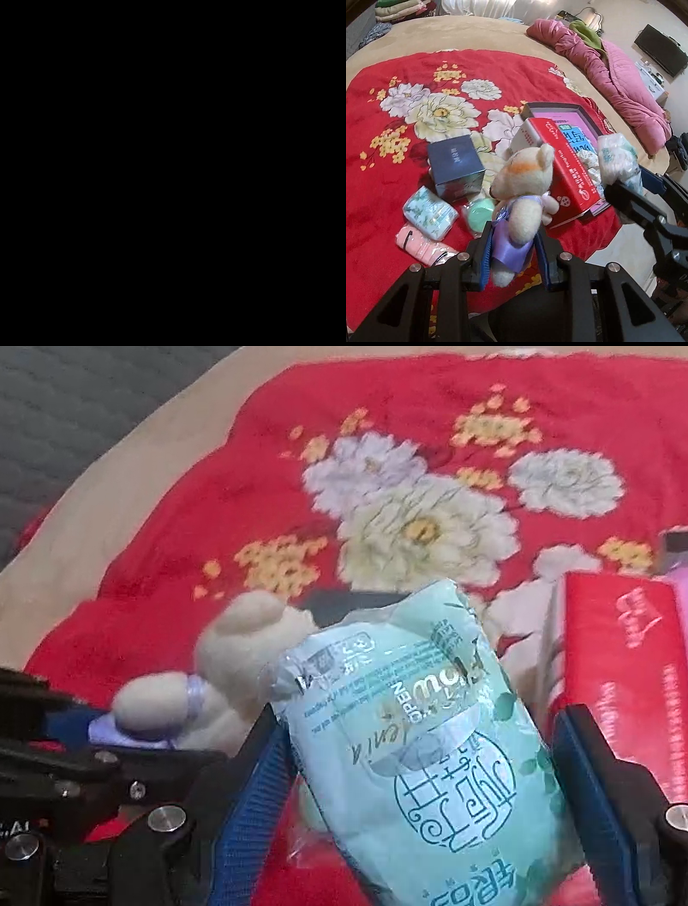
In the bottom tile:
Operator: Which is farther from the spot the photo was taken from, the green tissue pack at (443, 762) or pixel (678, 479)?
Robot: pixel (678, 479)
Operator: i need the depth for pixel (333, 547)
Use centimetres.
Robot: 47.0 cm
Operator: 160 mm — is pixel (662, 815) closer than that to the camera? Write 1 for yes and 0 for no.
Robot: 1
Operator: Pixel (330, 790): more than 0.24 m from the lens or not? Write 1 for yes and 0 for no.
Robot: 0
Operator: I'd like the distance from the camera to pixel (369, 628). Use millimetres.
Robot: 115 mm
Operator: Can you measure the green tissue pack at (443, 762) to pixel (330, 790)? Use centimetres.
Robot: 2.3 cm
